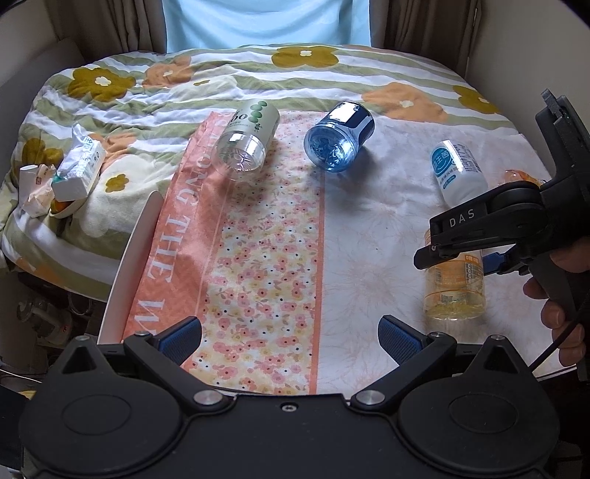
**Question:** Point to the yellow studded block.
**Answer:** There isn't a yellow studded block in this view.

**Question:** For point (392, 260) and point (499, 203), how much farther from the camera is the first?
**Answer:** 0.132 m.

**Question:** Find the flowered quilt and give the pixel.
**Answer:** (221, 70)

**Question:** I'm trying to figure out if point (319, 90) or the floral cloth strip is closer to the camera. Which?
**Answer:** The floral cloth strip.

